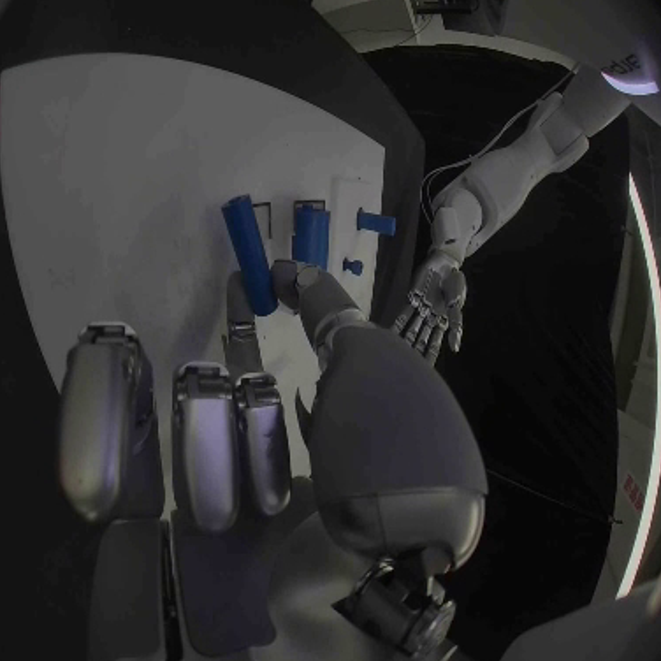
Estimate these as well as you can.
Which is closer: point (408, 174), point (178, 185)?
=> point (178, 185)
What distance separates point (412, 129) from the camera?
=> 0.45 m
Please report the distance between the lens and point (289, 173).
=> 0.17 m
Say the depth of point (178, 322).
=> 0.12 m
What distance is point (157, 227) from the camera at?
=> 0.09 m
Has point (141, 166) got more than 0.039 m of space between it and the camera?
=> yes
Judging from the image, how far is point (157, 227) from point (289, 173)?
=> 0.11 m
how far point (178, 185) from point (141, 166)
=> 0.02 m
